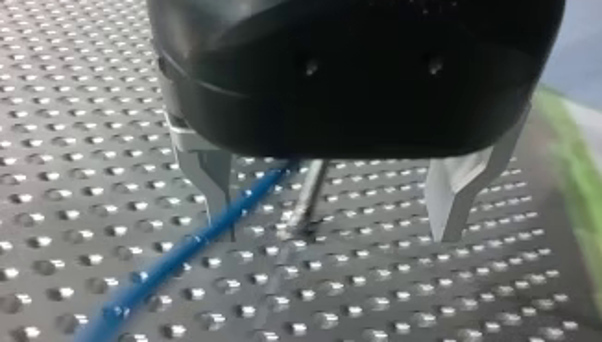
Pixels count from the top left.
The camera depth at pixel (21, 93) is 29.6 centimeters.
The vector from pixel (34, 226) to the post seen at (309, 191) has a length of 11.4 centimeters.
Seen from the camera, the post seen at (309, 191) lies at a depth of 25.5 centimeters.
Seen from the camera, pixel (34, 226) lies at a depth of 21.1 centimeters.
A straight line from pixel (364, 169) to pixel (21, 93) would be 19.2 centimeters long.
From the viewpoint of this photo, pixel (109, 324) is 18.1 centimeters away.
